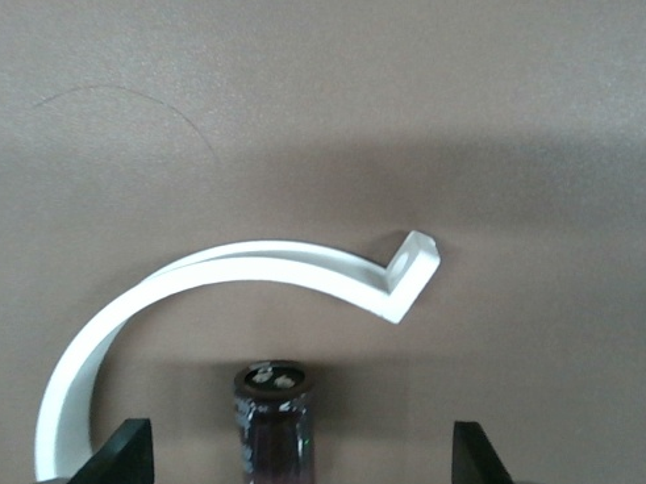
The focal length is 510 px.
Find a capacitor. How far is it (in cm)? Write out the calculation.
Pixel: (275, 455)
Edge pixels: (242, 458), (313, 456)
Size in pixels = √((313 - 242)² + (458 - 456)²) = 71 px
True size ≈ 2.5 cm
Depth = focal length · true size / size in pixels = 510 · 2.5 / 71 = 18.0 cm
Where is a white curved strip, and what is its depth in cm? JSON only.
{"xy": [225, 279], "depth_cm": 16.0}
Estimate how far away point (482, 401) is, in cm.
19.5
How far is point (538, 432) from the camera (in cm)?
19.7
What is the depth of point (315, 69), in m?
0.17
